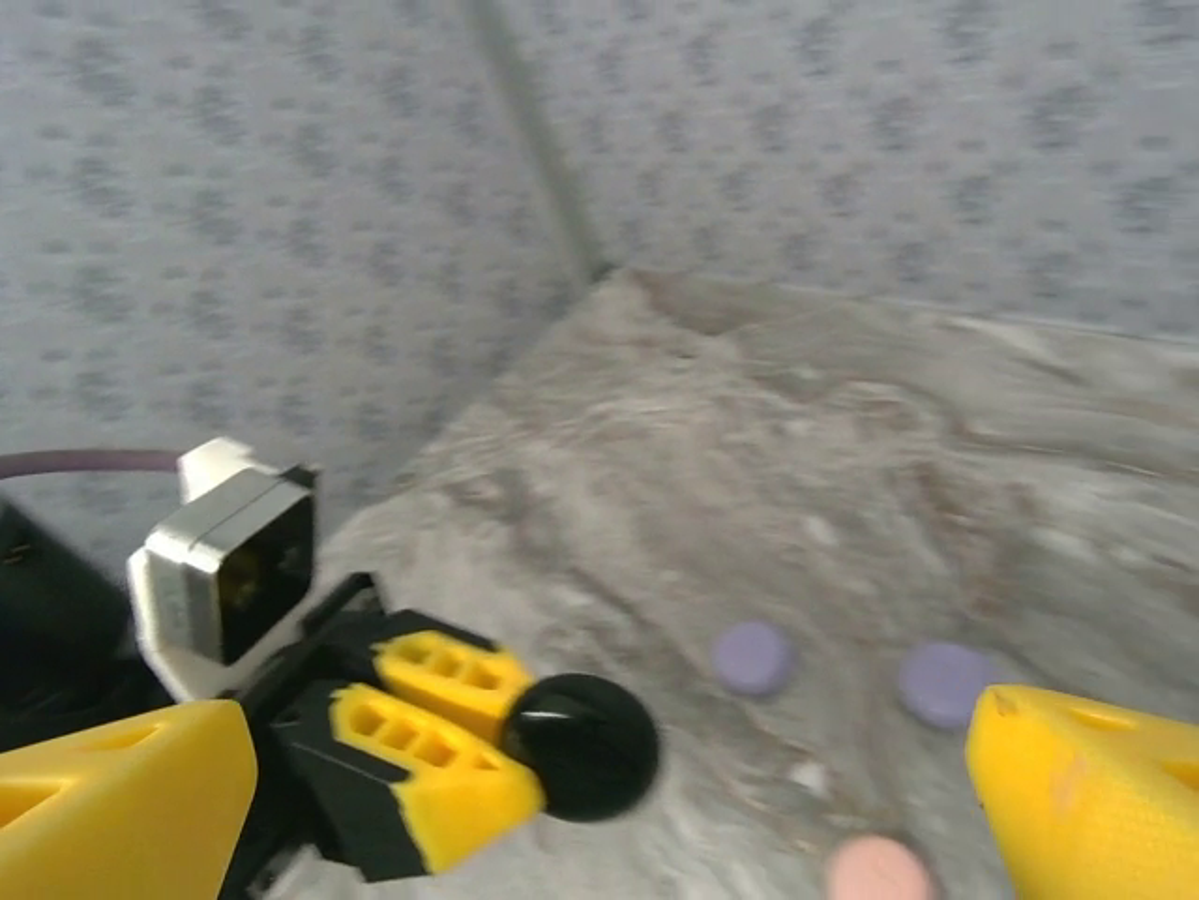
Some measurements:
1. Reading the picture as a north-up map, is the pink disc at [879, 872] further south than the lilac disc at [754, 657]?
yes
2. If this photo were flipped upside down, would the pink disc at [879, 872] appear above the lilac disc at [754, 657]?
yes
